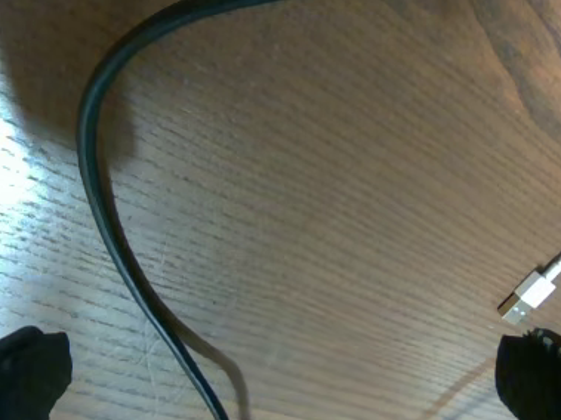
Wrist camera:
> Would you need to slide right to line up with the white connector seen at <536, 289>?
Yes
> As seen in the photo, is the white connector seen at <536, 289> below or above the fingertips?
Above
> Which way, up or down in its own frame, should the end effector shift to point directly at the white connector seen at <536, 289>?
Down
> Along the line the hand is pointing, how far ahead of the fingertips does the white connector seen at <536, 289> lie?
10.6 cm
